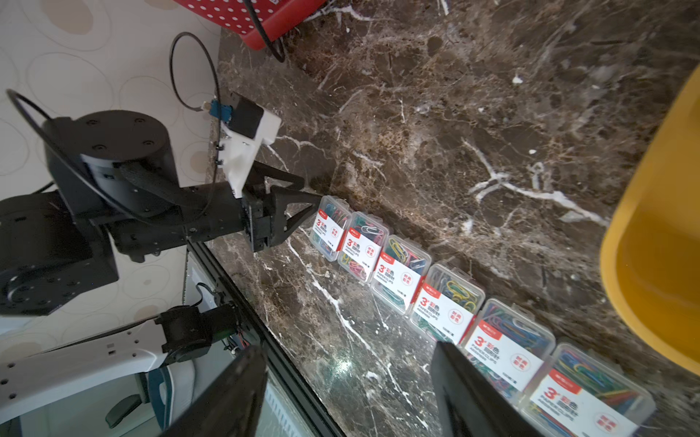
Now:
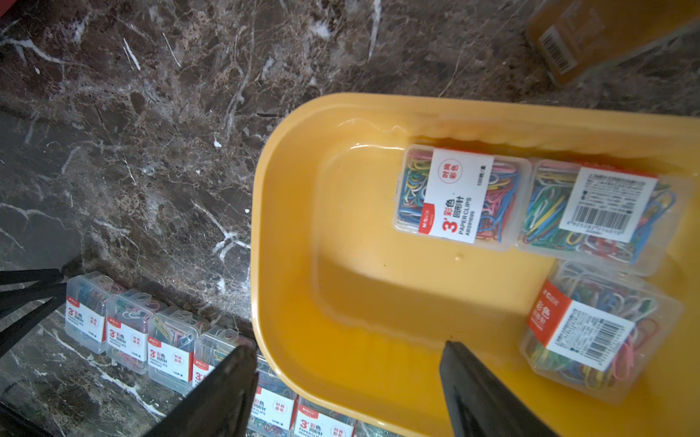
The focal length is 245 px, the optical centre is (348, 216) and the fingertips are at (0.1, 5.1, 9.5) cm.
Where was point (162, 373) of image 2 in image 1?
[385, 288]
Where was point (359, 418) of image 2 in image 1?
out of view
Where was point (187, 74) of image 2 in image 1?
[504, 11]
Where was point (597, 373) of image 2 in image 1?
out of view
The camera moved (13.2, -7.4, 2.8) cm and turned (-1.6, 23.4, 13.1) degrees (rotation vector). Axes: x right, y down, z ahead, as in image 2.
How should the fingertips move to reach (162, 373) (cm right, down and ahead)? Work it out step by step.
Same point in image 1: (385, 288)
Lens distortion: small
With the camera's turn undone = (385, 288) rotated by (1.6, -23.4, -13.1) degrees = (299, 283)
Shift in x = 299 − 162 = 137 px
Pixels from centre = 299 − 348 = -49 px
Depth = (focal length × move right − pixels from centre × move ahead) ÷ shift = (245 × 13.2 − (-49) × 2.8) ÷ 137 = (3234 − (-137.2)) ÷ 137 = 3371.2 ÷ 137 = 24.6 cm
Right of the camera ≈ -18.8 cm
Down from the camera ≈ 14.7 cm
From the fingertips = (right, down, depth) − fingertips = (-18.8, 14.7, 24.6) − (0.1, 5.1, 9.5) = (-18.9, 9.6, 15.1) cm
Is that point where the fingertips would close? no
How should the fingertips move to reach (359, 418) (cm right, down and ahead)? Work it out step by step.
Same point in image 1: out of view, so can't triangulate
Depth ≈ 14.2 cm
Right of the camera ≈ 0.6 cm
Down from the camera ≈ 10.9 cm
From the fingertips = (right, down, depth) − fingertips = (0.6, 10.9, 14.2) − (0.1, 5.1, 9.5) = (0.5, 5.8, 4.7) cm
Is that point where the fingertips would close? no
